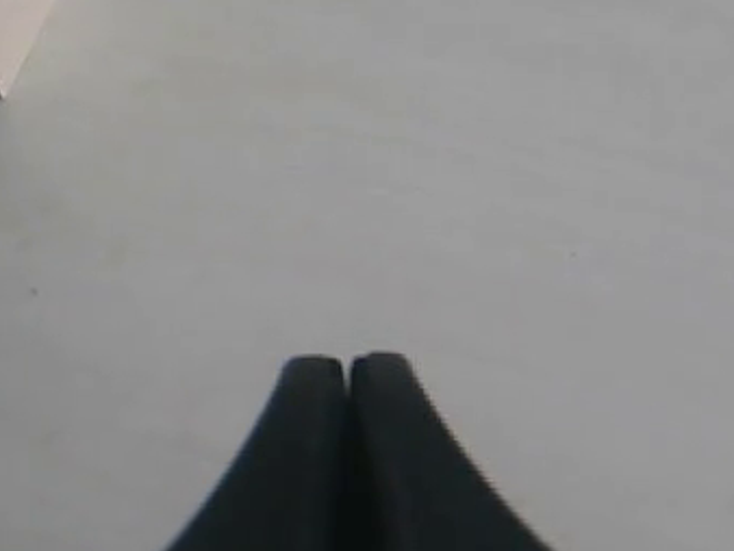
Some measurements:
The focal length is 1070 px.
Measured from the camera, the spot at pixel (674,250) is 0.400 m away.
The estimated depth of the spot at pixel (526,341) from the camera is 0.386 m.
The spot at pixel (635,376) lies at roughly 0.382 m from the camera.
